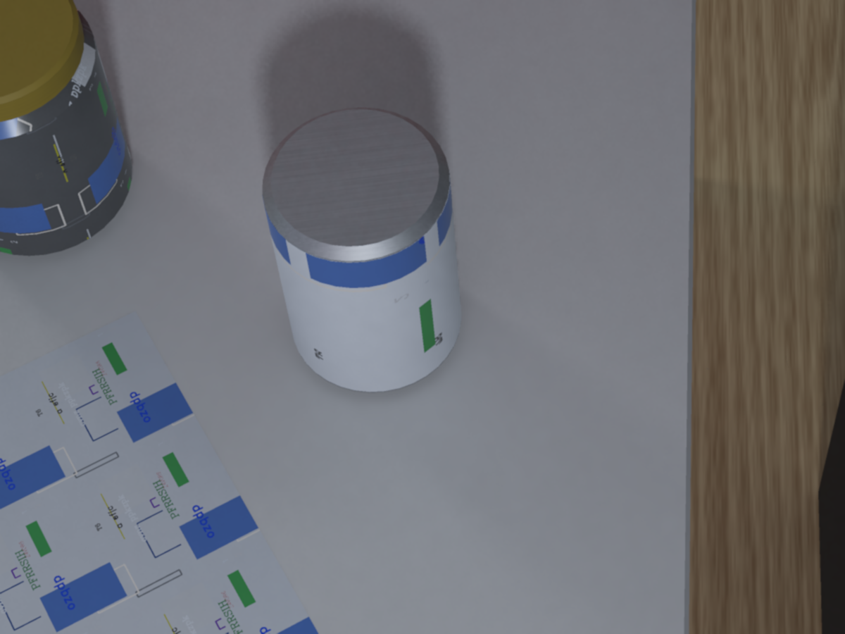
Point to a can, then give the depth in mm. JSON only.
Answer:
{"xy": [365, 247], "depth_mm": 771}

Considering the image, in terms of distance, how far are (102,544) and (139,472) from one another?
0.04 meters

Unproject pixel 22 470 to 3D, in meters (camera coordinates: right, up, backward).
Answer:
(-0.169, -0.065, -0.854)

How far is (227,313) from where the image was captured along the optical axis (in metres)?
0.89

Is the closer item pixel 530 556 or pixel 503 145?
pixel 530 556

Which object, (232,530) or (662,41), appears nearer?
(232,530)

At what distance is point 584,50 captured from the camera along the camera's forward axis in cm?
95.5

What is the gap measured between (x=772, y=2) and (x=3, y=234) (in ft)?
3.63

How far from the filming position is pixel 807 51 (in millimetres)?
1814

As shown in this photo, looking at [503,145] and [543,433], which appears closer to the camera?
[543,433]

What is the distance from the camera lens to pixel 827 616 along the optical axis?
1490 mm

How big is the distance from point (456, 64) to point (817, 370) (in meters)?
0.77

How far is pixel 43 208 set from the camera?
0.88 metres

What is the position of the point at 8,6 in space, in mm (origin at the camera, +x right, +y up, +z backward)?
(-173, 130, -843)

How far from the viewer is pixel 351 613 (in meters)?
0.81

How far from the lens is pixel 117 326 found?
35.00 inches

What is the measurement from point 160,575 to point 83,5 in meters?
0.31

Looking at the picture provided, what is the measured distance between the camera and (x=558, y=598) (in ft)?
2.65
